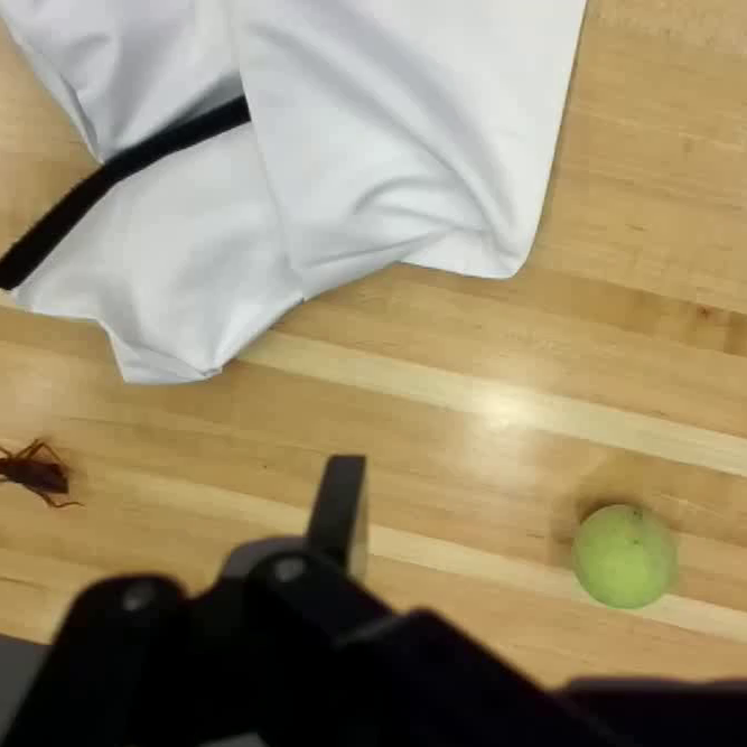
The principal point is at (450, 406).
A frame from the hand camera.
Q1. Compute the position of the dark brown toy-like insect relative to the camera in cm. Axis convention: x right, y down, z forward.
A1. (-30.2, 4.6, 58.3)

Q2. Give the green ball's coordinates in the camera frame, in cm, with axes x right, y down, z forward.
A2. (10.6, 8.9, 49.5)

